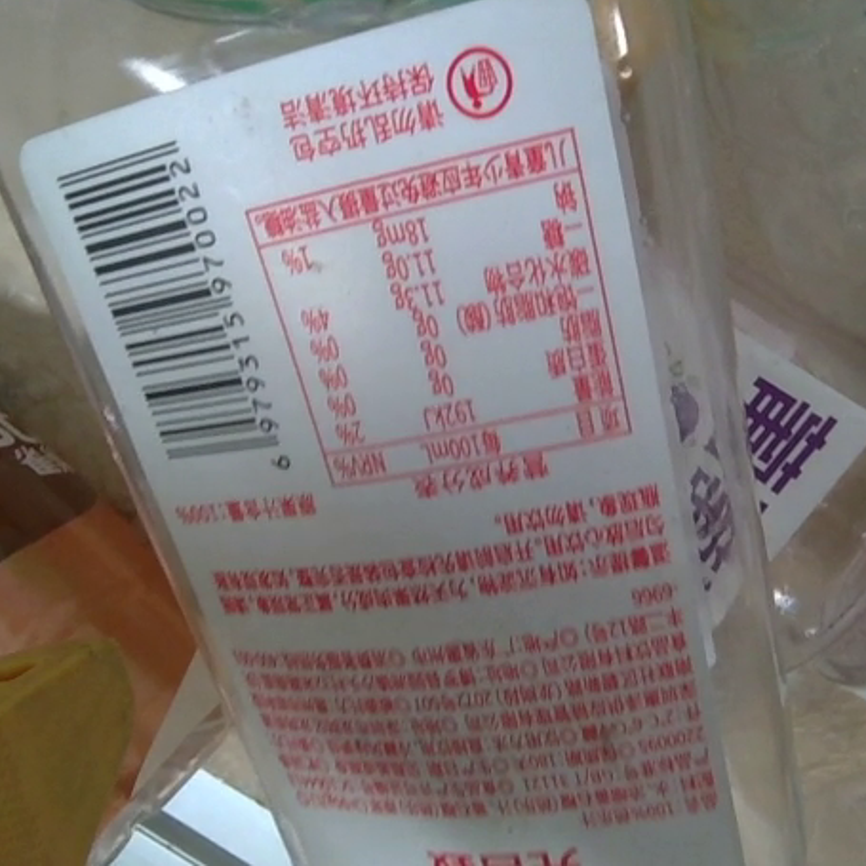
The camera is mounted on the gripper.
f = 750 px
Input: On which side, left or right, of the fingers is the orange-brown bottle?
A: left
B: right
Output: A
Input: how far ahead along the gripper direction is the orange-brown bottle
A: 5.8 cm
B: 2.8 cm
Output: B
